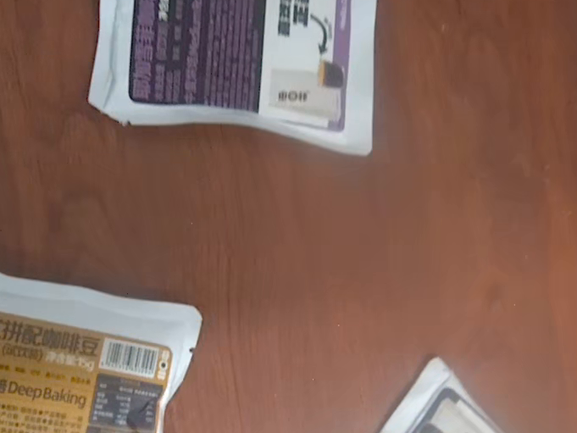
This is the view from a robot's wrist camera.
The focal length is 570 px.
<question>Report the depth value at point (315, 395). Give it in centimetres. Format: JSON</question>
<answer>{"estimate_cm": 24.9}</answer>
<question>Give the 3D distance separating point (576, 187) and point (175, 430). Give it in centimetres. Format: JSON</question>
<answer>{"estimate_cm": 22.7}</answer>
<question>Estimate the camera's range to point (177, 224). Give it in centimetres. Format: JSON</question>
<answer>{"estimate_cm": 25.1}</answer>
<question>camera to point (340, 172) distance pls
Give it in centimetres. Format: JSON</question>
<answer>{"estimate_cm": 27.0}</answer>
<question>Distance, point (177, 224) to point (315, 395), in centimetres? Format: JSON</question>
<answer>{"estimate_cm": 9.4}</answer>
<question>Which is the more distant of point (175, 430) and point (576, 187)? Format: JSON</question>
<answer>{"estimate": "point (576, 187)"}</answer>
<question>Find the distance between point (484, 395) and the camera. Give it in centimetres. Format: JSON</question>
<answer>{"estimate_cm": 26.5}</answer>
